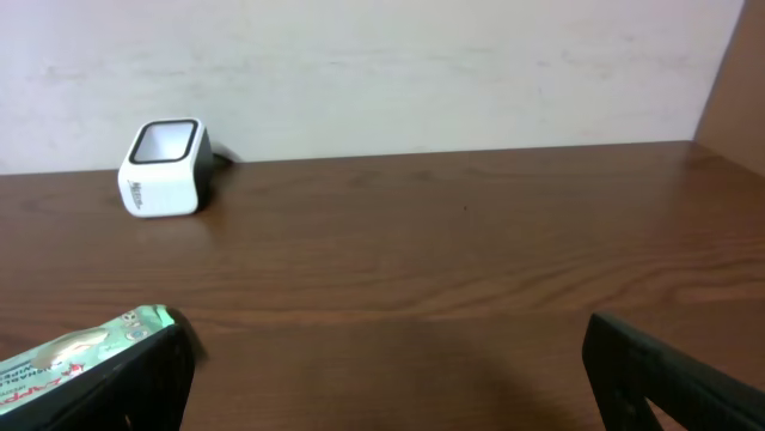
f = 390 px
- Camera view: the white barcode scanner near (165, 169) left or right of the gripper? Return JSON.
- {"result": "left"}
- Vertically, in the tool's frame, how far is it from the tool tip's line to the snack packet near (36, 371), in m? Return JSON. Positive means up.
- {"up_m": -0.124}
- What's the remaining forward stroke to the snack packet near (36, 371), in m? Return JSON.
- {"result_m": 0.109}
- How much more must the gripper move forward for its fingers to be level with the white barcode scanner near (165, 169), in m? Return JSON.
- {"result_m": 0.345}
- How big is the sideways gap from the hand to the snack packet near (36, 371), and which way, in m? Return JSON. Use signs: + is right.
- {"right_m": -0.221}
